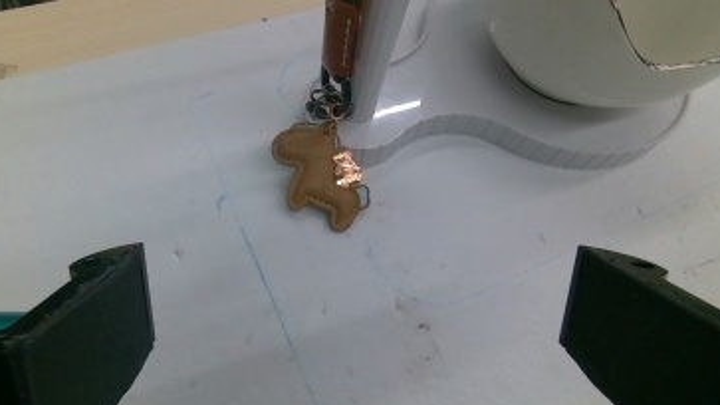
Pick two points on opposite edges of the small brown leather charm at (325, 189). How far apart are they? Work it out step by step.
Actual size ≈ 5.8 cm
Edge pixels: (294, 126), (345, 229)
Size in the image = √((345 − 294)² + (229 − 126)²) = 115 px
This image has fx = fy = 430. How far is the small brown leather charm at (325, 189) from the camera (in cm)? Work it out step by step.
Depth = focal length × actual size / size in the image = 430 × 5.8 / 115 = 21.7 cm
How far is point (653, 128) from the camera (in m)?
0.25
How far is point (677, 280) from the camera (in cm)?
22.4
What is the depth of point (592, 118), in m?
0.25
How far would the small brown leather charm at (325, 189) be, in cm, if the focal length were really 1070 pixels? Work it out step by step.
Depth = focal length × actual size / size in the image = 1070 × 5.8 / 115 = 54.0 cm
